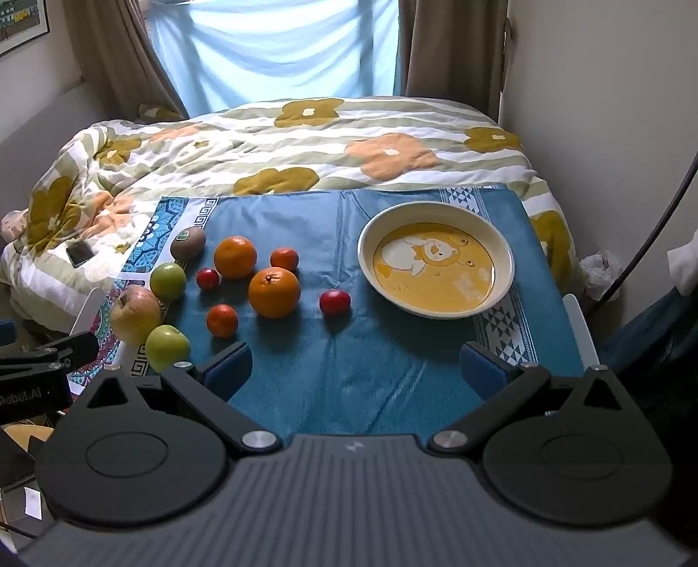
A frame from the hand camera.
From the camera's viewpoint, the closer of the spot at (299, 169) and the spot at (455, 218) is the spot at (455, 218).
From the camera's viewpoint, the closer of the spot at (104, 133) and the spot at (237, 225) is the spot at (237, 225).
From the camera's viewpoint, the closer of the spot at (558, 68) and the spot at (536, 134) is the spot at (558, 68).
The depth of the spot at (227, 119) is 1234 millimeters.
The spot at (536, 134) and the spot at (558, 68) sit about 323 millimeters from each other.
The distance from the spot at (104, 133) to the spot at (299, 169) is 976 millimeters.
